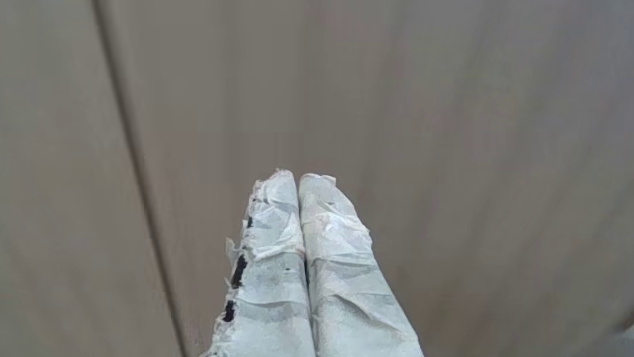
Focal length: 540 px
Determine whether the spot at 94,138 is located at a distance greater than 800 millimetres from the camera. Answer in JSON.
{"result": false}
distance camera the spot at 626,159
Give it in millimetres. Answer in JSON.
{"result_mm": 366}
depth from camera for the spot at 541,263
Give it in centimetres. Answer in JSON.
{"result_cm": 44.5}
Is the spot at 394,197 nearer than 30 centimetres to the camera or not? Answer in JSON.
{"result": false}
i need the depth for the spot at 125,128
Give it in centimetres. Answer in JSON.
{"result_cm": 33.2}
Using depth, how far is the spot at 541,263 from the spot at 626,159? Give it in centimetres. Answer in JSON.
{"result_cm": 11.3}
